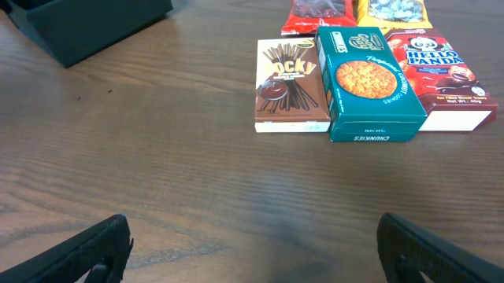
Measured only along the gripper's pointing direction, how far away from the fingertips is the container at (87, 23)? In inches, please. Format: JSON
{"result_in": 12.0}
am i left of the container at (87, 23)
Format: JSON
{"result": false}
